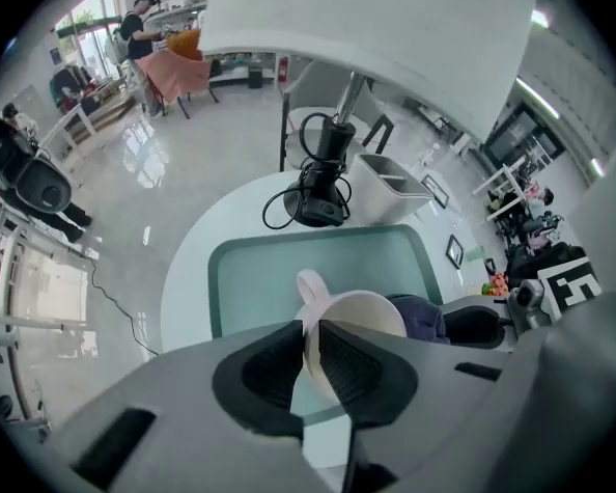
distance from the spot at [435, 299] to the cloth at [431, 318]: 181 millimeters.
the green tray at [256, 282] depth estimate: 191 millimeters.
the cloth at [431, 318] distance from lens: 96 millimeters.
